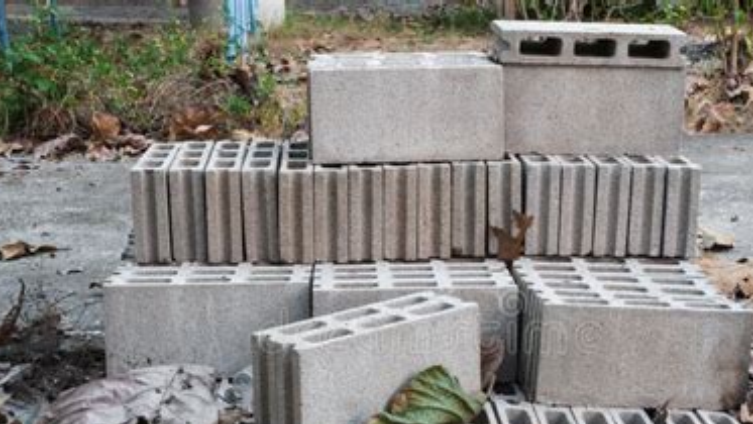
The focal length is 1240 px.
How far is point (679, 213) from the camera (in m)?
3.293
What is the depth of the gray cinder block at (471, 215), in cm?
327.0
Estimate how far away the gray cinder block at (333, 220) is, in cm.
324.0
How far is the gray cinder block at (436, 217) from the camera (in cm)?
326.0
